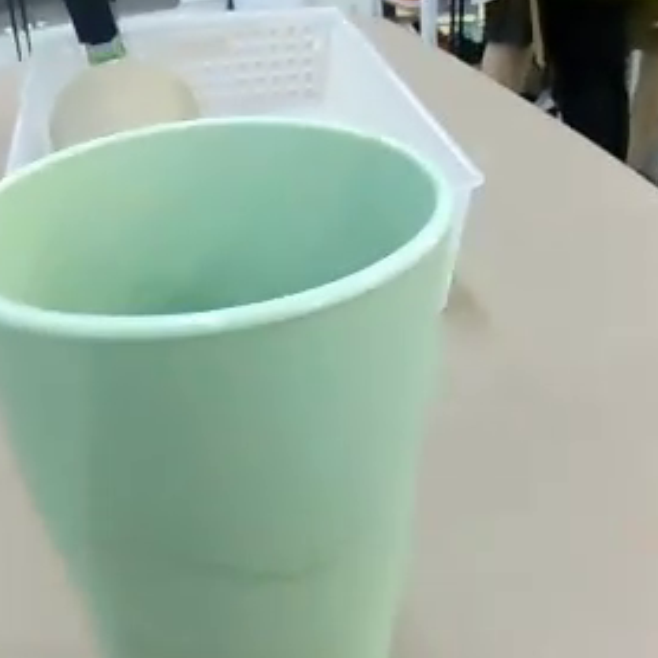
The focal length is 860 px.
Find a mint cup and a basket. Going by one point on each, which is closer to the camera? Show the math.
Mint cup: pixel (150, 408), depth ~ 11.6 cm
Basket: pixel (301, 60), depth ~ 56.8 cm
Comparison: 11.6 < 56.8
Answer: mint cup
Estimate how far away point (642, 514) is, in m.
0.295
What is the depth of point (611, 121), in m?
1.838
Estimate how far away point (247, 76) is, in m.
0.571
